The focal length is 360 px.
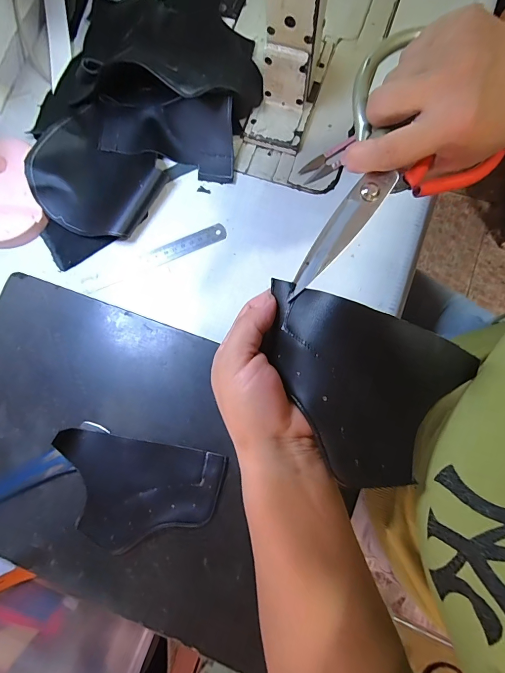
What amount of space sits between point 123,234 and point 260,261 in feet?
0.49

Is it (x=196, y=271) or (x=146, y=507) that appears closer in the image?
(x=146, y=507)

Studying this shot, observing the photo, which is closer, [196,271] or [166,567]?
[166,567]

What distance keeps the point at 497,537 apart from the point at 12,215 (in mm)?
492

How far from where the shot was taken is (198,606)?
312mm

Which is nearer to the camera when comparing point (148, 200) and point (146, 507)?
point (146, 507)

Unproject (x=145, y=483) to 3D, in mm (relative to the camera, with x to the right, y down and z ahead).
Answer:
(-98, 134, 325)

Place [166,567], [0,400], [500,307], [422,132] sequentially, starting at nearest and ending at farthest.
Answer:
[422,132] → [166,567] → [0,400] → [500,307]

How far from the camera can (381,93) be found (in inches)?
8.43

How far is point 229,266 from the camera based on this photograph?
15.24 inches

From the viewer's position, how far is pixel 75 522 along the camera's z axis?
1.065 feet

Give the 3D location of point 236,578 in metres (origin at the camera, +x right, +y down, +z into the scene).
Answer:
(-0.014, 0.214, 0.314)

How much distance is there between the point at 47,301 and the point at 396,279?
1.197 ft

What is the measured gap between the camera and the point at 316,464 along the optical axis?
0.684 ft

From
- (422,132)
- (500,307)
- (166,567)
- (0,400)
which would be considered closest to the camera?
(422,132)

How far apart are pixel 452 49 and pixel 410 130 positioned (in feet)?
0.14

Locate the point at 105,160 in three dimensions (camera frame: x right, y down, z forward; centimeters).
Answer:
(-16.8, -20.3, 41.0)

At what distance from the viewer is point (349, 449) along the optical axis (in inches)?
8.16

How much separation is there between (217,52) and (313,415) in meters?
0.41

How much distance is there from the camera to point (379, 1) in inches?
16.87

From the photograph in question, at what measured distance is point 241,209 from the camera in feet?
1.31

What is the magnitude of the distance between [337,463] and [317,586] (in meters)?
0.07

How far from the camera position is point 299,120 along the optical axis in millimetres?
401
